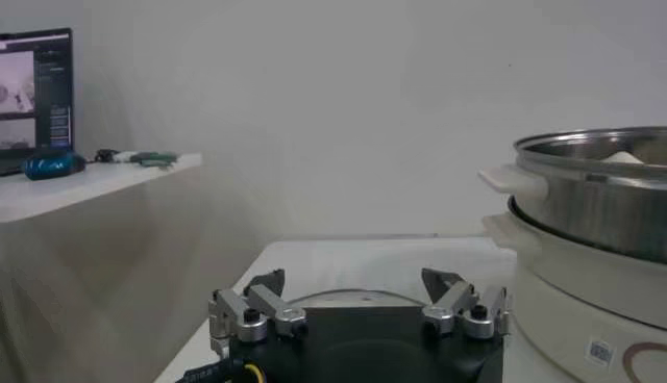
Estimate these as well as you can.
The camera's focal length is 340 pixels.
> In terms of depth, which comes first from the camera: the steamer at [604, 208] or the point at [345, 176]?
The steamer at [604, 208] is nearer the lens.
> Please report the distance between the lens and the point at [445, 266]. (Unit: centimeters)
Roughly 58.2 centimeters.
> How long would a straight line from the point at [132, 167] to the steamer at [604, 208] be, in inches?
Best guess: 24.0 inches.
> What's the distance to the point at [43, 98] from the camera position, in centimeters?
66.8 centimeters from the camera.
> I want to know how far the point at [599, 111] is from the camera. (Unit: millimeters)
Approximately 606 millimeters.
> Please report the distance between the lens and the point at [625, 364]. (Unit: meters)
The point at [625, 364] sits about 0.282 meters away.
